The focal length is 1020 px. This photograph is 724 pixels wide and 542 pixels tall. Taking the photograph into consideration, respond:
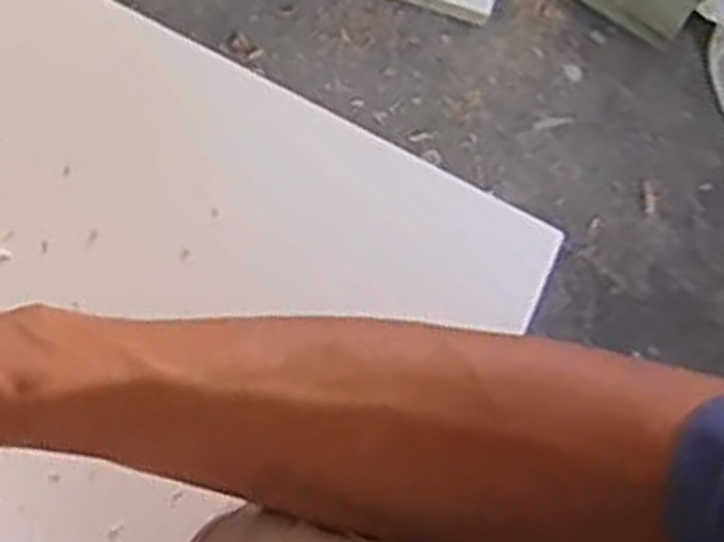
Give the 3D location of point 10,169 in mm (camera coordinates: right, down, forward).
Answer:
(-195, -55, 541)

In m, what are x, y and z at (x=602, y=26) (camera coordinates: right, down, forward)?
(0.205, -0.220, 0.953)

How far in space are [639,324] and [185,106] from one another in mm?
468

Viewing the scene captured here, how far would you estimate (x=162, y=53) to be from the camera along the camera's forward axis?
0.57 metres

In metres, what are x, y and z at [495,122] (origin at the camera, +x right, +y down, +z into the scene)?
(0.108, -0.130, 0.915)

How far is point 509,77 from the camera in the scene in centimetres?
93.1

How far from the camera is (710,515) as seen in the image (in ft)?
1.15

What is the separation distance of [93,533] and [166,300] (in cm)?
12.3

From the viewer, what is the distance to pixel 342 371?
1.204 feet

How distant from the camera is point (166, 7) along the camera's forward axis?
867mm

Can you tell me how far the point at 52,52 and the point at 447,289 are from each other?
10.10 inches

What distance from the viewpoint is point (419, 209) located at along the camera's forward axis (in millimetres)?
585

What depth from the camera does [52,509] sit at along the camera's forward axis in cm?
50.3

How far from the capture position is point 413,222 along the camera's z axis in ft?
1.90

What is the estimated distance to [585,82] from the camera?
94.2 centimetres
